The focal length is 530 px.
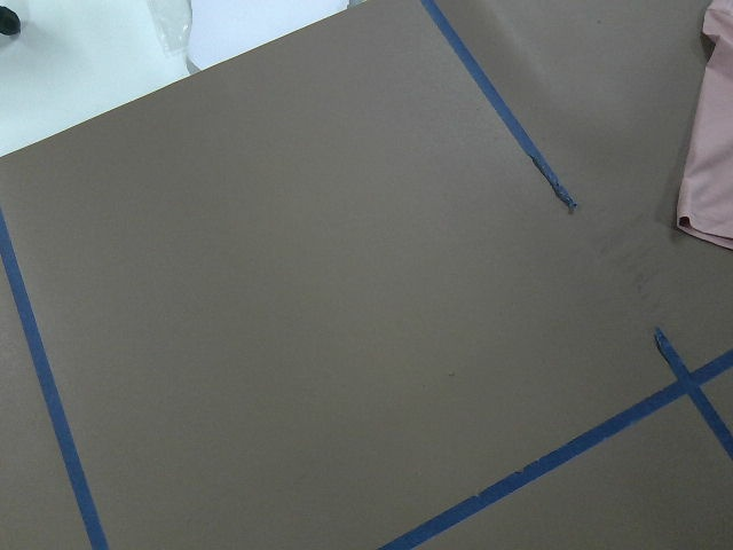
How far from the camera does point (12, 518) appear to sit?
354 millimetres

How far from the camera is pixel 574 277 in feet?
1.293

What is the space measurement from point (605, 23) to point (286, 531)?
0.479 m

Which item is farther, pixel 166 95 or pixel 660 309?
pixel 166 95

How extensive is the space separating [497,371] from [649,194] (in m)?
0.186

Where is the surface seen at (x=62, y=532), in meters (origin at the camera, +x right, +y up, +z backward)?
(-0.202, -0.168, -0.351)

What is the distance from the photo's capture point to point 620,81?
44.3 cm

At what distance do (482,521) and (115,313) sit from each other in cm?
29.7

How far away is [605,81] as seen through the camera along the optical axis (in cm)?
44.3

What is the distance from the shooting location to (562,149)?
1.396 ft

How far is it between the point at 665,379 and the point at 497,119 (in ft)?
0.766

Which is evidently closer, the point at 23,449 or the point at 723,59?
the point at 23,449

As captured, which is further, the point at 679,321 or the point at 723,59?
the point at 723,59

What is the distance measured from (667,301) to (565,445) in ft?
0.427

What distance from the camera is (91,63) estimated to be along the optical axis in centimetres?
59.5

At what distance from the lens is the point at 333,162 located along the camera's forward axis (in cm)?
42.7

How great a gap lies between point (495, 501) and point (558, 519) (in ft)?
0.136

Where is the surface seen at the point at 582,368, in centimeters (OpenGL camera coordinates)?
(15.1, -6.3, -37.4)

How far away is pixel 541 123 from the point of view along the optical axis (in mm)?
433

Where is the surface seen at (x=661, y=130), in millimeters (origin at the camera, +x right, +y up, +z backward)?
(238, 120, -429)

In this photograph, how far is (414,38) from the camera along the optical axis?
461 millimetres
